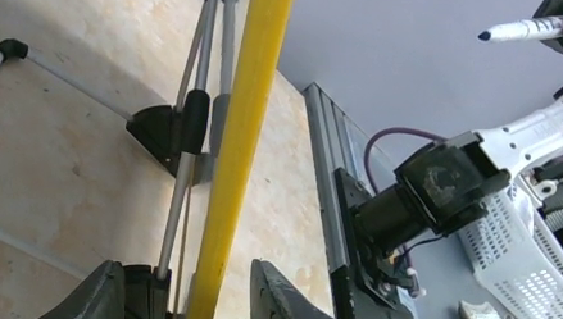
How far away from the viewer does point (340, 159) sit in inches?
29.6in

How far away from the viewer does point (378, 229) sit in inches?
23.9in

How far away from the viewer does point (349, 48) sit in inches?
33.6in

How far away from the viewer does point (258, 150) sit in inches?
22.4in

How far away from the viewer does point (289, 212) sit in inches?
21.3in

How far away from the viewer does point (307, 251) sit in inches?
20.5in

